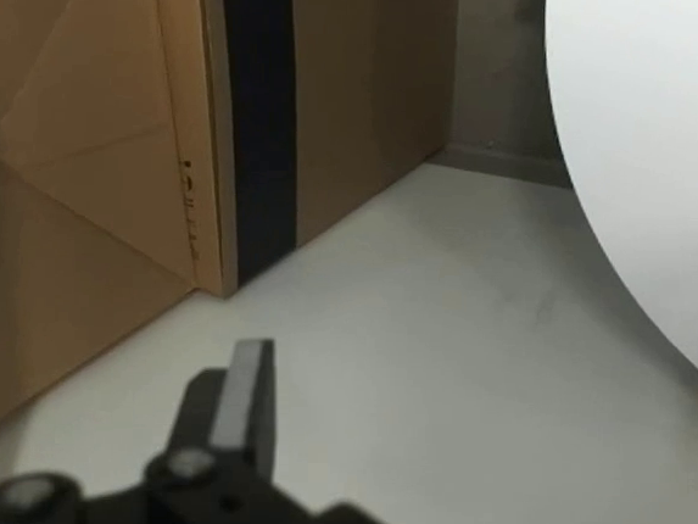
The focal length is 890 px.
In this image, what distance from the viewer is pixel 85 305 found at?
1.083 meters

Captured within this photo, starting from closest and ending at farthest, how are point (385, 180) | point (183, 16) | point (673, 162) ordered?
point (673, 162), point (183, 16), point (385, 180)

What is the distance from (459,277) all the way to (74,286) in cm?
55.0

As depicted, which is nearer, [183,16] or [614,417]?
[614,417]

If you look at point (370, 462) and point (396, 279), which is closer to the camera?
point (370, 462)

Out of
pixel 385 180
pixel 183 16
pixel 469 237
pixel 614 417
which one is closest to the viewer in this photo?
pixel 614 417

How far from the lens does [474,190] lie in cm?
163.1

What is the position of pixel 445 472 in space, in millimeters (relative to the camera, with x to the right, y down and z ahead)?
(98, 215, 909)

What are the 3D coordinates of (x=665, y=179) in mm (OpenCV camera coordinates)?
(310, -81, 879)

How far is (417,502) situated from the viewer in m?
0.871

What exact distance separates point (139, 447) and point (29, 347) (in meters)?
0.178

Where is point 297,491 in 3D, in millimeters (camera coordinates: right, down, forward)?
(-51, 230, 890)

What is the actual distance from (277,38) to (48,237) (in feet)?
1.427

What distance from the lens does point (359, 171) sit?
1.544 meters

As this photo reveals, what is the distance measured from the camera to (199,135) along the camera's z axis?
46.24 inches

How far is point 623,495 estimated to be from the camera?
87.0 centimetres

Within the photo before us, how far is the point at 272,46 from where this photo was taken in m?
1.239

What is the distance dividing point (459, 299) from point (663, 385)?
314 mm

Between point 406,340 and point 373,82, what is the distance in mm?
540

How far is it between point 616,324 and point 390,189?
0.601 metres

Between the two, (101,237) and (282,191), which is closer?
(101,237)

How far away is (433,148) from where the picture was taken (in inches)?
70.48

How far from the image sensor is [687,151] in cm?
85.8
